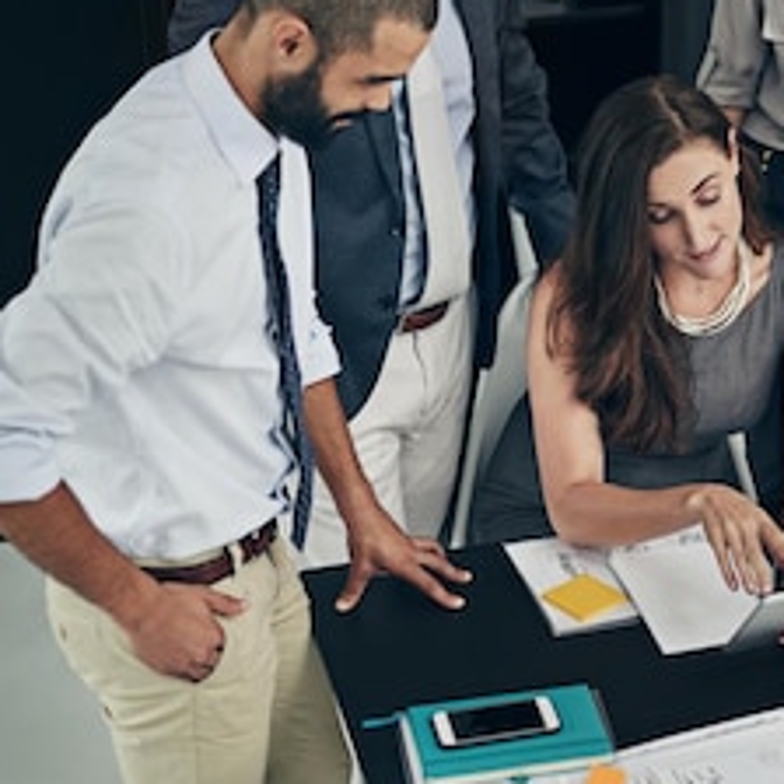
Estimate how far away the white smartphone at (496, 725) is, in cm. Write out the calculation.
Edges: (432, 731), (556, 714)
Real size across the line of sight ≈ 13.9 cm
Size in pixels = sqrt((556 - 432)^2 + (731 - 714)^2) = 125 px
Focal length ≈ 2250 px
Distance from the camera = focal length * real size / size in pixels = 2250 * 13.9 / 125 = 250.2 cm
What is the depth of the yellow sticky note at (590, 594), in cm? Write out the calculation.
Edges: (554, 585), (618, 617)
Real size across the line of sight ≈ 8.9 cm
Size in pixels = sqrt((618 - 554)^2 + (617 - 585)^2) = 72 px
Distance from the camera = focal length * real size / size in pixels = 2250 * 8.9 / 72 = 278.1 cm
